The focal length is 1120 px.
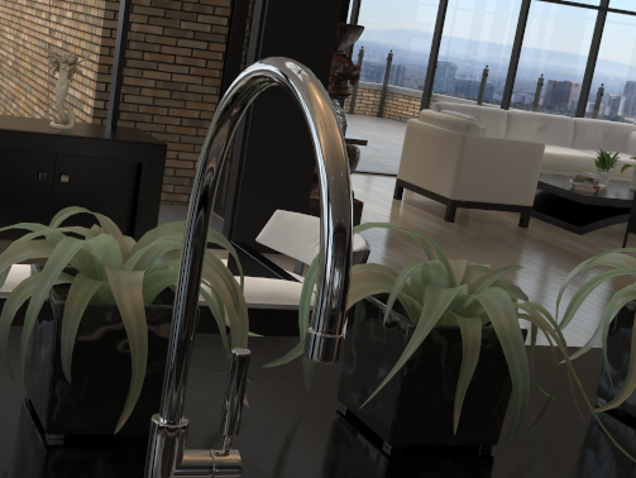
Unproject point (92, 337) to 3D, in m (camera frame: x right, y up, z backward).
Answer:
(-0.22, -0.10, -1.09)

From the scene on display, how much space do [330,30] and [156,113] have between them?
1211 millimetres

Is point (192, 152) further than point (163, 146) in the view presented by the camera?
Yes

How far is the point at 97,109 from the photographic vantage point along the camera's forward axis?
22.0ft

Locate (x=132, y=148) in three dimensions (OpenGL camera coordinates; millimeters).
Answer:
(-1010, 492, -6025)

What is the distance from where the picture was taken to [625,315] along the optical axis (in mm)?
1511

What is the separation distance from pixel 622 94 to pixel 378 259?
650 centimetres

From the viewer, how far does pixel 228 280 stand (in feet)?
3.61

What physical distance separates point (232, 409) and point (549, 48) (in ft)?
39.9

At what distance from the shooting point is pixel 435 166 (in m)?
9.89

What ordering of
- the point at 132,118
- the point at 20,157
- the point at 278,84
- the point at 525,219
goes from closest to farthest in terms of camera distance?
the point at 278,84, the point at 20,157, the point at 132,118, the point at 525,219

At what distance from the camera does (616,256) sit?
1588mm

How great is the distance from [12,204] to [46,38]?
3.72 ft

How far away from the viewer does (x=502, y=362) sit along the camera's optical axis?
49.7 inches

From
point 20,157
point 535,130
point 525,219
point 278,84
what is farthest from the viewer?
point 535,130

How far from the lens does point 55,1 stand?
644 cm

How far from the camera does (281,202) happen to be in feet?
23.7

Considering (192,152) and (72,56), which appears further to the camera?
(192,152)

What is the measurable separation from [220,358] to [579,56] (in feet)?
39.1

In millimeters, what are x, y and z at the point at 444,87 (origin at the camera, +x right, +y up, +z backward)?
(1328, 1602, -12199)

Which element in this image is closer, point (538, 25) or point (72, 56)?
point (72, 56)

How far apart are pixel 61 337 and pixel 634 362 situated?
0.69m

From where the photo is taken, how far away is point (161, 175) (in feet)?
20.1
